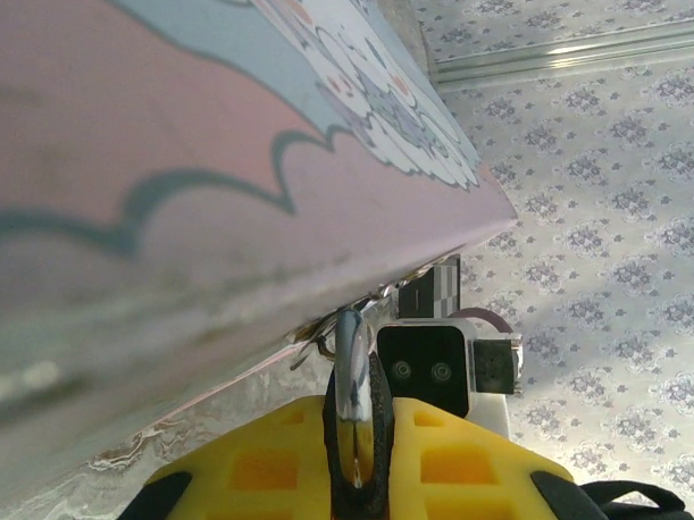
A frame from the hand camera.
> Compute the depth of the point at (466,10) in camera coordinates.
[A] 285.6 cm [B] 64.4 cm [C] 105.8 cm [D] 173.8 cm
B
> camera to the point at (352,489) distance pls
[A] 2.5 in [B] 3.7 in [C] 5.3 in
A
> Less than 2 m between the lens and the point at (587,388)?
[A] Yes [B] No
A
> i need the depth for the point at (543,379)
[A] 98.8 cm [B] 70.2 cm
B
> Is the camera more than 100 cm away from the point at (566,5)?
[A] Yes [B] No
B
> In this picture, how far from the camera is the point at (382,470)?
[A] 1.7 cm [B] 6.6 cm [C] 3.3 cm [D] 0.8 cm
B
